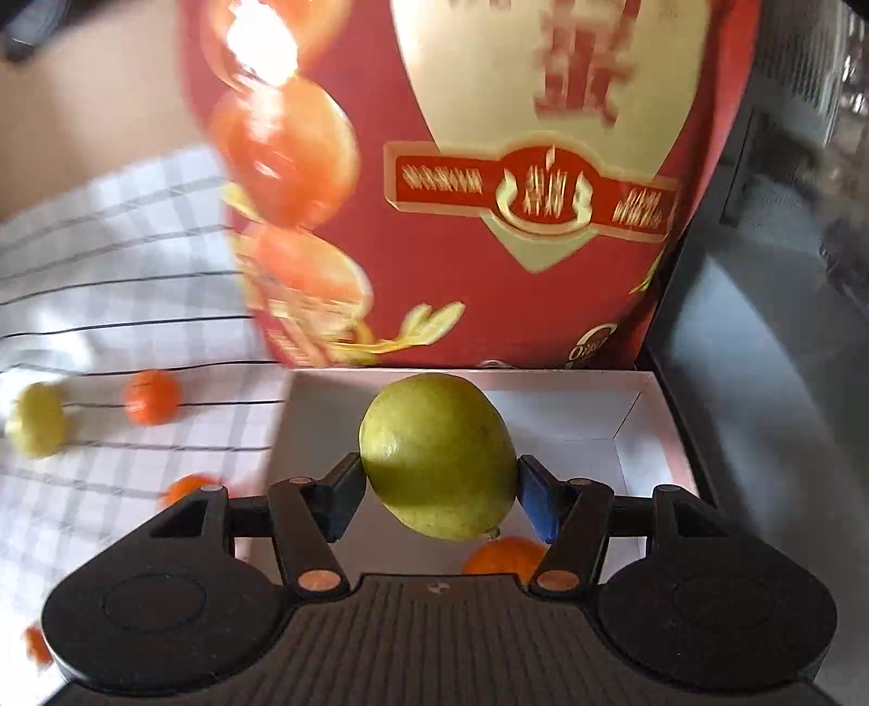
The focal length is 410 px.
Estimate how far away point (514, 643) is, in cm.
4.3
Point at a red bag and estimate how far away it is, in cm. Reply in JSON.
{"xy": [489, 180], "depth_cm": 13.9}
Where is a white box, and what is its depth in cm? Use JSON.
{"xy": [633, 405], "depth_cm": 21.6}
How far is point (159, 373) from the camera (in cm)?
24.5
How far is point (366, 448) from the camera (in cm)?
12.4
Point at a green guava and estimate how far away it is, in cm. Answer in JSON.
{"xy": [437, 455], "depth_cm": 11.3}
